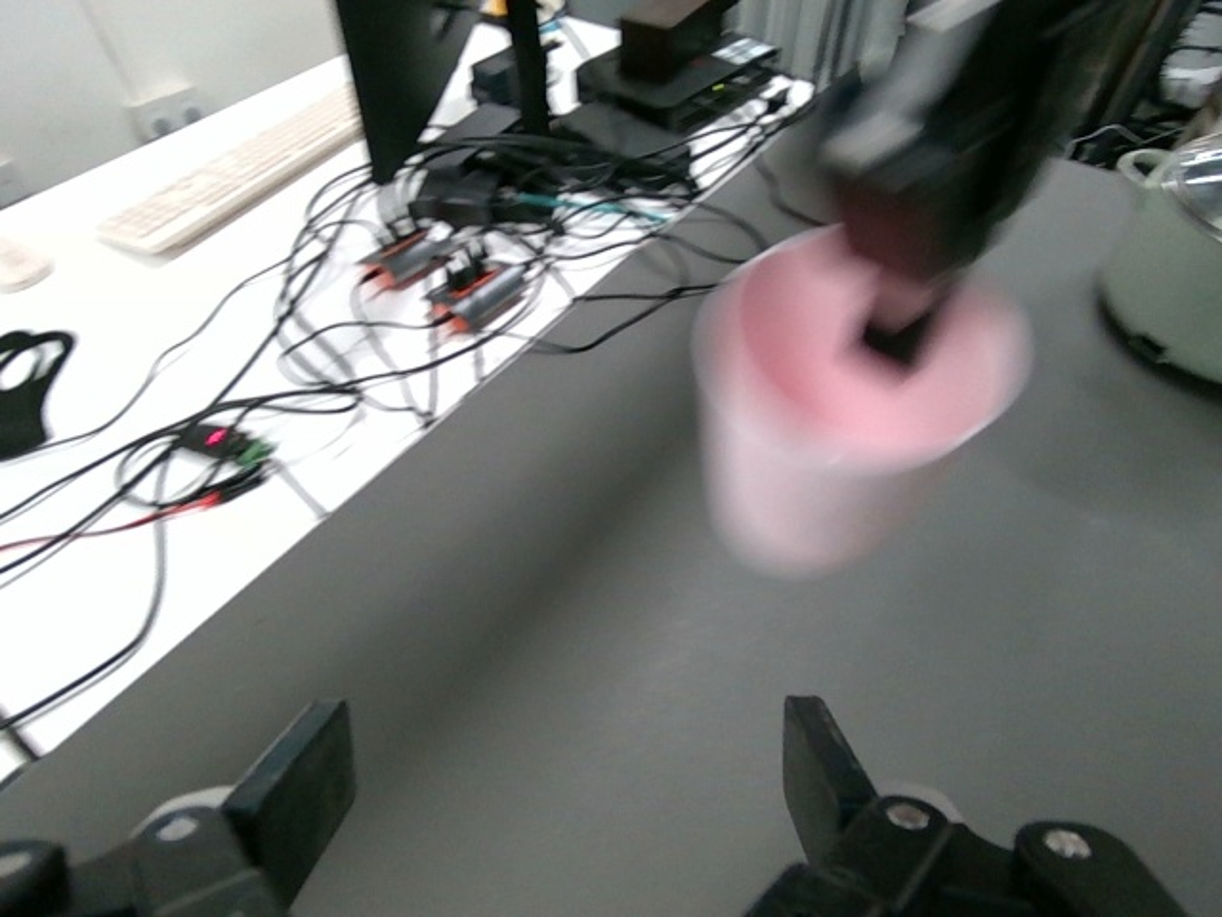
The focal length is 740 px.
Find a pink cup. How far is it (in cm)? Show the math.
Location: (816, 469)
Opposite edges: (721, 288), (933, 481)
Apparent size = √((933 − 721)² + (481 − 288)²) = 287 px
Physical size ≈ 12.6 cm
Depth = focal length × physical size / apparent size = 740 × 12.6 / 287 = 32.5 cm
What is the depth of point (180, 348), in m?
0.753
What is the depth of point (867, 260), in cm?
28.7
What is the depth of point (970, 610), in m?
0.551
